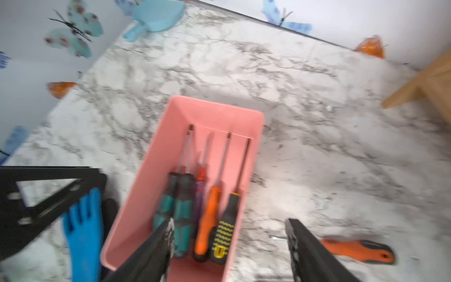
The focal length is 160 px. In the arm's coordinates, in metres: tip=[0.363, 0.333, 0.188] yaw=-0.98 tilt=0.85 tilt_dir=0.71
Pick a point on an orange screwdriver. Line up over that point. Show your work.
Orange screwdriver: pixel (209, 220)
Where the gripper would land: (237, 219)
Error right in the image ≈ -0.047 m
Error up in the image ≈ -0.006 m
Image right, in the arm's axes = (cos(yaw), sin(yaw)) = (cos(-0.98), sin(-0.98)) = (0.557, -0.830)
Image up, in the arm's axes = (-sin(yaw), cos(yaw)) = (0.830, 0.557)
Move = error right * image right + error up * image up = -0.047 * (0.557, -0.830) + (-0.006) * (0.830, 0.557) = (-0.031, 0.036) m
New position = tip + move = (0.363, 0.333) + (-0.031, 0.036) = (0.332, 0.369) m
Distance to move = sqrt((-0.031)^2 + 0.036^2) = 0.048 m
Lined up already (within 0.02 m)? 0.048 >= 0.02, so no
